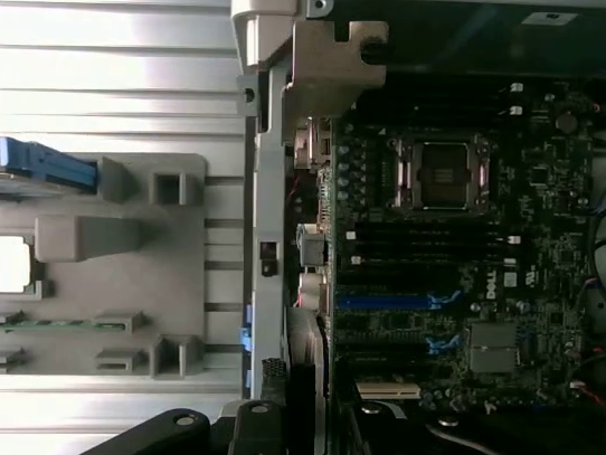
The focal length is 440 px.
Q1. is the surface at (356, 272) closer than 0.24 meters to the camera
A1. no

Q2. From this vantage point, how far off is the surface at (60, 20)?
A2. The camera is 0.401 meters from the surface at (60, 20).

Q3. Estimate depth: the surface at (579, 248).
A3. The depth is 0.417 meters.

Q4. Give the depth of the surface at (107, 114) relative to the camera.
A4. It's roughly 0.406 meters from the lens.

